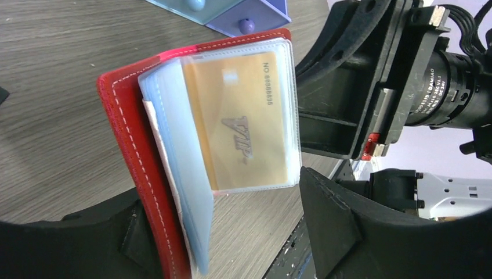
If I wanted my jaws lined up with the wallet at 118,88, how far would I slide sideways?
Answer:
That's 3.3 cm to the left.
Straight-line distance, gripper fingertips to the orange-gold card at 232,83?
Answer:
The orange-gold card at 232,83 is 5.5 cm away.
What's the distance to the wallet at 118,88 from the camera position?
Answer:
About 7.1 cm from the camera.
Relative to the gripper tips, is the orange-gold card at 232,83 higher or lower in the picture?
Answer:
The orange-gold card at 232,83 is higher in the picture.
